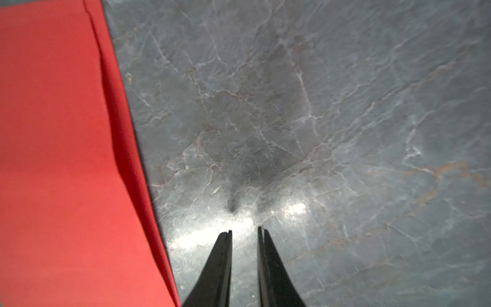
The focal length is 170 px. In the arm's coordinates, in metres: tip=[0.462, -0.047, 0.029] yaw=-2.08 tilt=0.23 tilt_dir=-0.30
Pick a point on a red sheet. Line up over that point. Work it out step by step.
Red sheet: at (77, 251)
Going straight down, the gripper lands at: (244, 223)
Error right in the picture ≈ -0.122 m
Error up in the picture ≈ -0.028 m
Picture right, in the arm's axes = (cos(yaw), sin(yaw)) = (cos(-2.08), sin(-2.08)) = (-0.487, -0.873)
Picture up, in the arm's axes = (-sin(yaw), cos(yaw)) = (0.873, -0.487)
Move = error right * picture right + error up * picture up = -0.122 * (-0.487, -0.873) + (-0.028) * (0.873, -0.487) = (0.035, 0.120) m
New position = tip + move = (0.462, -0.047) + (0.035, 0.120) = (0.497, 0.073) m
Distance to move = sqrt(0.035^2 + 0.120^2) = 0.125 m
Lined up to begin with (within 0.02 m)? 0.125 >= 0.02, so no
